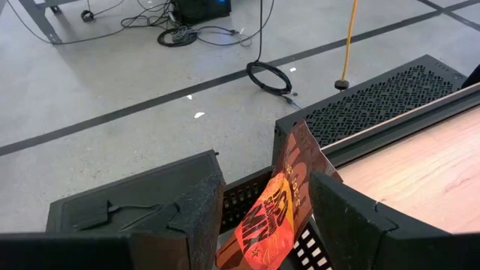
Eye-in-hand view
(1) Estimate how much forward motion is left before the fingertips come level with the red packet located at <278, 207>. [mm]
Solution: I'd say 39 mm.
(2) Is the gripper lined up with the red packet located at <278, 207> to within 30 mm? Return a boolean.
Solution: false
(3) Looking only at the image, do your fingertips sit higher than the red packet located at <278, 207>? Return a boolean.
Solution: True.
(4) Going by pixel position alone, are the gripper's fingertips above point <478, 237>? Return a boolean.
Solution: True.
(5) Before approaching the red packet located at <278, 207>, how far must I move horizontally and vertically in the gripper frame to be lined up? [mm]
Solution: Go 14 mm right and 43 mm down.
